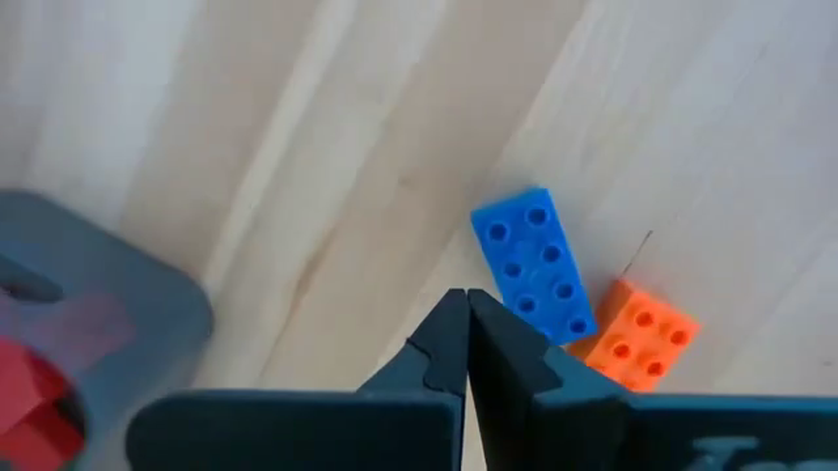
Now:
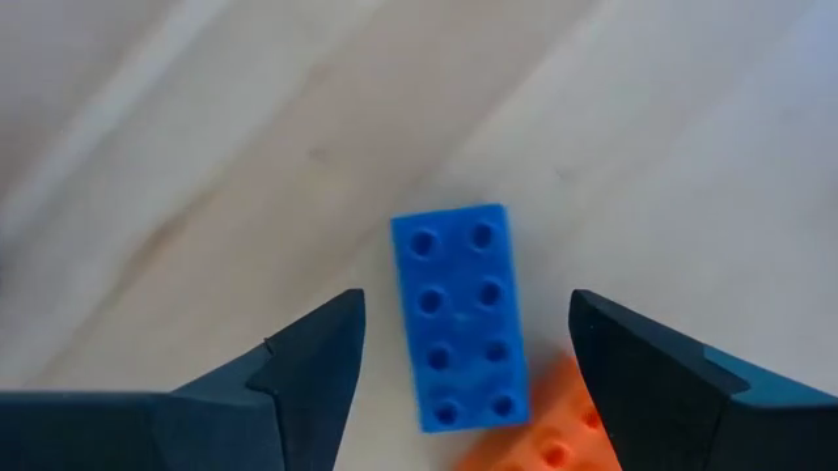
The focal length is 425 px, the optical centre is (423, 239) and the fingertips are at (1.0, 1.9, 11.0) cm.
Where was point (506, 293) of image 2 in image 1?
[562, 251]
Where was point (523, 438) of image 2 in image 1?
[597, 344]
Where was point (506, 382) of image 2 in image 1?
[576, 310]
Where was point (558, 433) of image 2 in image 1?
[621, 335]
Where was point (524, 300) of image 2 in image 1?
[576, 247]
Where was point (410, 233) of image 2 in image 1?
[487, 226]
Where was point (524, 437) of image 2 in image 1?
[598, 343]
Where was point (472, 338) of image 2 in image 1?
[546, 286]
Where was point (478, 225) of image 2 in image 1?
[533, 209]
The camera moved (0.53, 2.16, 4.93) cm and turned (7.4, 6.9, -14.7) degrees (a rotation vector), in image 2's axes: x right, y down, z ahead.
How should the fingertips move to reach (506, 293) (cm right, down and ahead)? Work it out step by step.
Same point in image 1: (562, 251)
Lens distortion: small
With the camera's turn undone = (562, 251) rotated by (-7.4, -6.9, 14.7) degrees = (495, 333)
Parallax in y = 333 - 293 = 40 px
Pixels from centre = 333 - 239 = 94 px
Depth = (focal length * move down - pixels from centre * move ahead) / parallax = (425 * 2.16 - 94 * 4.93) / 40 = (918 - 463.42) / 40 = 454.58 / 40 = 11.4 cm
Right of the camera = (x - centre x) * depth / focal length = (506 - 423) * 11.4 / 425 = 2.2 cm
Down from the camera = (y - centre y) * depth / focal length = (293 - 239) * 11.4 / 425 = 1.4 cm
From the fingertips = (right, down, depth) - fingertips = (2.2, 1.4, 11.4) - (1.0, 1.9, 11.0) = (1.2, -0.5, 0.4) cm
If I closed now, would that point be between the fingertips? maybe
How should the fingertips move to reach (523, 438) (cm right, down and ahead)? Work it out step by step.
Same point in image 1: (597, 344)
Lens distortion: small
With the camera's turn undone = (597, 344) rotated by (-7.4, -6.9, 14.7) degrees = (508, 434)
Parallax in x = 508 - 523 = -15 px
Pixels from centre = 508 - 423 = 85 px
Depth = (focal length * move right - pixels from centre * move ahead) / parallax = (425 * 0.53 - 85 * 4.93) / (-15) = (225.25 - 419.05) / (-15) = -193.8 / (-15) = 12.9 cm
Right of the camera = (x - centre x) * depth / focal length = (523 - 423) * 12.9 / 425 = 3.0 cm
Down from the camera = (y - centre y) * depth / focal length = (438 - 239) * 12.9 / 425 = 6.0 cm
From the fingertips = (right, down, depth) - fingertips = (3.0, 6.0, 12.9) - (1.0, 1.9, 11.0) = (2.0, 4.1, 1.9) cm
If I closed now, would that point be between the fingertips? no
